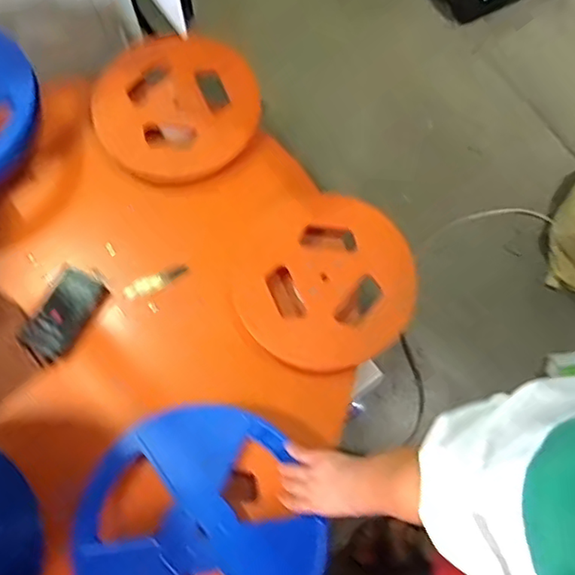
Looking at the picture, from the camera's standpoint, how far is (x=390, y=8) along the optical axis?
72.50 inches

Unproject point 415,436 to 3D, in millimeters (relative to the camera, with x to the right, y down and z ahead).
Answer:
(292, 342, 1356)

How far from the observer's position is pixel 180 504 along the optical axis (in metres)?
0.77

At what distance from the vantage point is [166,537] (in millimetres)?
760

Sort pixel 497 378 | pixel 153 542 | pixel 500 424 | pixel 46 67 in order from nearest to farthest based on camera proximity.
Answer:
pixel 500 424 < pixel 153 542 < pixel 46 67 < pixel 497 378

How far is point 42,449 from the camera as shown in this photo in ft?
2.74

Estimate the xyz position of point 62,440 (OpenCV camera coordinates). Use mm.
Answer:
(-324, 221, 855)

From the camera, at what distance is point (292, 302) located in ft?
2.90

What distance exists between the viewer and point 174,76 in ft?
3.23

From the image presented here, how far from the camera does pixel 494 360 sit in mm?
1401

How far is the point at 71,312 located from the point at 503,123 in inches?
48.60

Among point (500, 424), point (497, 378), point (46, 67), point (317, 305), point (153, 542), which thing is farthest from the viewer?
point (497, 378)

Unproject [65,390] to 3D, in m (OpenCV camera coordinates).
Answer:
(-0.328, 0.151, 0.872)

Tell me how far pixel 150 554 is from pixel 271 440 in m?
0.21

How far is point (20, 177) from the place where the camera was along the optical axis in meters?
0.96

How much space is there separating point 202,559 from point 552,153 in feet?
4.43

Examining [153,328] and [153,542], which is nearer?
[153,542]

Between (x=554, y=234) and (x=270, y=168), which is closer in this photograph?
(x=270, y=168)

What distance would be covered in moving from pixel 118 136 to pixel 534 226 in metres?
1.03

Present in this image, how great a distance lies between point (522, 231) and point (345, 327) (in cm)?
81.8

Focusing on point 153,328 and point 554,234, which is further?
point 554,234

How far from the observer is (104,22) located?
123.4 centimetres

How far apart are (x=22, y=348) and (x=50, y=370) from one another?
5.2 centimetres
